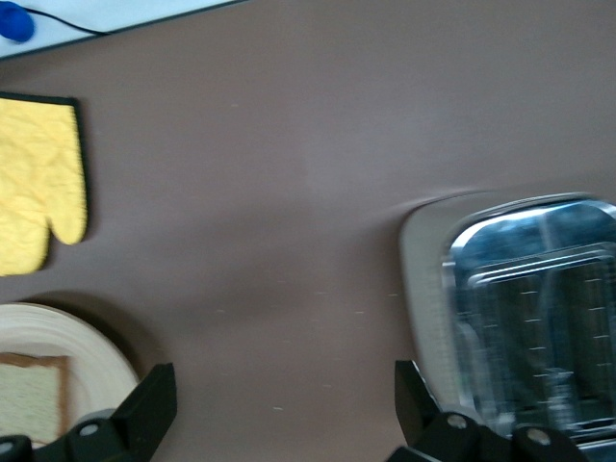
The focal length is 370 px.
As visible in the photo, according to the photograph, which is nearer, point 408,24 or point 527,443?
point 527,443

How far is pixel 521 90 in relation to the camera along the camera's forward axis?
452 mm

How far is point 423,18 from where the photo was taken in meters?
0.448

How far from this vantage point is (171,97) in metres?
0.466

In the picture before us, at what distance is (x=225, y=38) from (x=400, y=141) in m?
0.251

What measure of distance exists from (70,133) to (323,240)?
0.345 m

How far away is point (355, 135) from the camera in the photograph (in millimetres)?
464

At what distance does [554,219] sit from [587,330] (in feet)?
0.362

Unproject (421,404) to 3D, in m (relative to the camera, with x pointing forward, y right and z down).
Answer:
(0.115, 0.034, 0.053)

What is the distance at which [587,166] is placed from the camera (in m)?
0.459

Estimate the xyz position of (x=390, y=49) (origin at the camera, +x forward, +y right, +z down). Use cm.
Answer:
(45.2, 9.8, -22.4)

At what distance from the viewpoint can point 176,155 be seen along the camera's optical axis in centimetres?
47.3

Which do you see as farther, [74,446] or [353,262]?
[353,262]

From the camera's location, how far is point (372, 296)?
0.484 metres

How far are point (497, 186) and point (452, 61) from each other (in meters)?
0.164

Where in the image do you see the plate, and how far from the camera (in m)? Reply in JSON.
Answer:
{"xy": [72, 337], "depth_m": 0.467}

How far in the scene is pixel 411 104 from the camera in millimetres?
458
